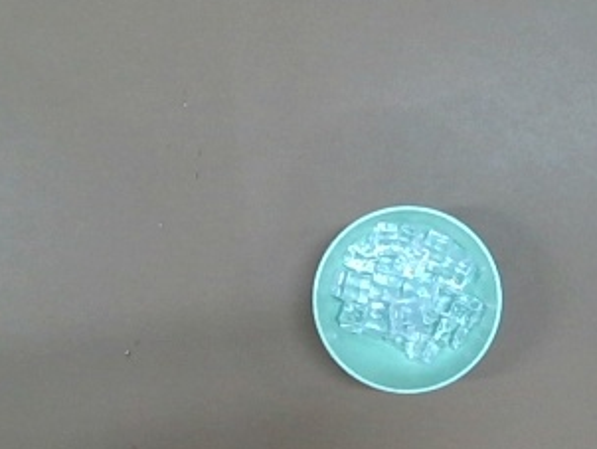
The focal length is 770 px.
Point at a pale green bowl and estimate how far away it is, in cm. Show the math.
Position in the image: (364, 357)
Opposite edges: (313, 299), (501, 299)
Size in pixels = 501 - 313 = 188 px
Real size: about 13.5 cm
Depth = focal length * real size / size in pixels = 770 * 13.5 / 188 = 55.3 cm
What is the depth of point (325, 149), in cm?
58.7
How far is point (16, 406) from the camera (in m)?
0.630
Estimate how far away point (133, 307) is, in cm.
61.3
